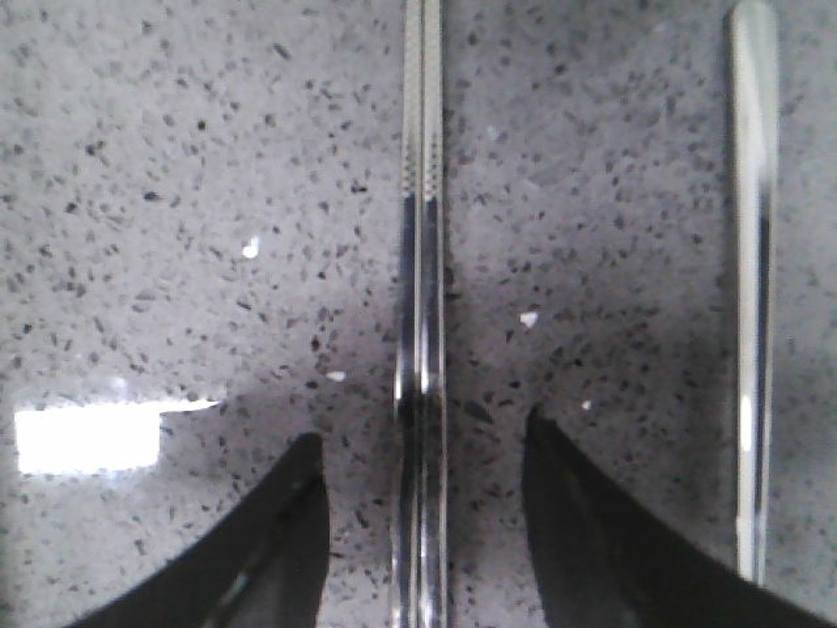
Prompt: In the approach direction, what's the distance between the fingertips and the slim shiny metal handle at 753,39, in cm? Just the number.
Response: 4

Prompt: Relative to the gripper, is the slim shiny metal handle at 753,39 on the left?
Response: no

